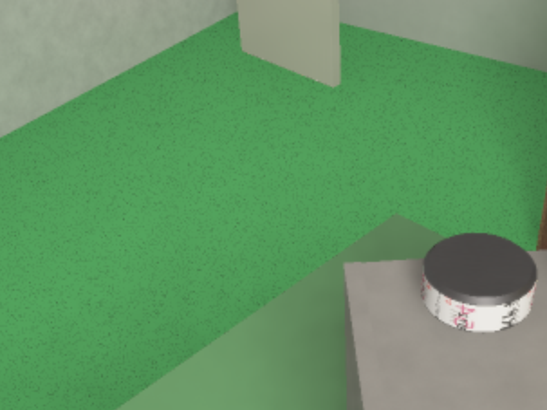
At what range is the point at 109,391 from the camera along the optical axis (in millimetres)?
2092

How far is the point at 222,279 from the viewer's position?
2.432m

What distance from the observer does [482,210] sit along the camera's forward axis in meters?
2.626

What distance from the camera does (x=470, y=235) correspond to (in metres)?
0.619

